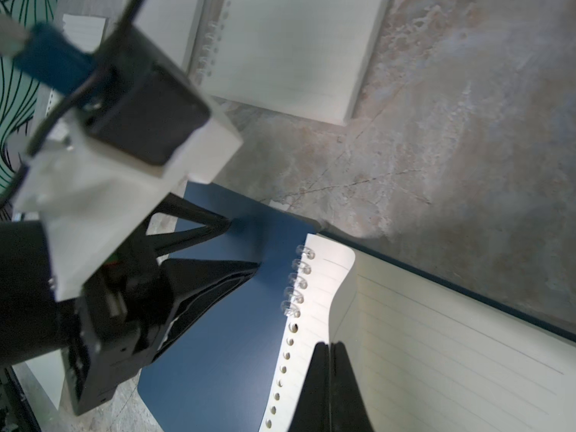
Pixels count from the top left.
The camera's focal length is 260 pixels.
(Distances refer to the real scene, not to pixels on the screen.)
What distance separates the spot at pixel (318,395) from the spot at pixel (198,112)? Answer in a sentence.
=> Going straight from the spot at pixel (318,395) to the spot at pixel (198,112) covers 0.100 meters.
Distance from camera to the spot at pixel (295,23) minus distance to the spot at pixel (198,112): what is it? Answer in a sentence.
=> The additional distance from the camera to the spot at pixel (295,23), beyond the spot at pixel (198,112), is 0.086 meters.
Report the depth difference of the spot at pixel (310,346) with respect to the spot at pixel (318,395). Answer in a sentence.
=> Depth-wise, the spot at pixel (310,346) exceeds the spot at pixel (318,395) by 0.102 meters.
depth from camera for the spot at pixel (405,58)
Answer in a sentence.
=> Seen from the camera, the spot at pixel (405,58) lies at a depth of 0.147 meters.
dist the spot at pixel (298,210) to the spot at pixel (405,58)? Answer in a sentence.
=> Taking depth into account, the spot at pixel (298,210) and the spot at pixel (405,58) are 0.113 meters apart.
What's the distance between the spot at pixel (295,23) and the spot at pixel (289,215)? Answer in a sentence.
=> From the spot at pixel (295,23) to the spot at pixel (289,215) it is 0.134 meters.
